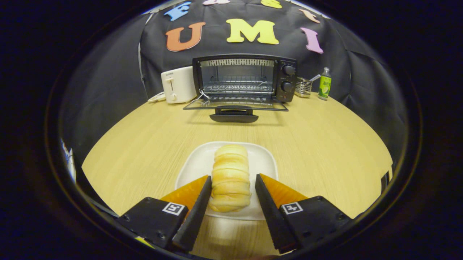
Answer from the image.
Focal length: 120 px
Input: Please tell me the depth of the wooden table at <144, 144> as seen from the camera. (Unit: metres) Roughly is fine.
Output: 0.21
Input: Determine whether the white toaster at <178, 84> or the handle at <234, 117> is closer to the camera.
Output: handle
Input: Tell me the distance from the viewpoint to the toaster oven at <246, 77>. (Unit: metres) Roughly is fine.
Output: 0.50
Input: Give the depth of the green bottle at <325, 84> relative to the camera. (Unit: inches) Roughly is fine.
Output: 16
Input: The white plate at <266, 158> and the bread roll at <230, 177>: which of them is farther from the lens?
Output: white plate
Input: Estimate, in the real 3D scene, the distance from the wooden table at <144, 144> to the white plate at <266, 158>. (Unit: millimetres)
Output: 257
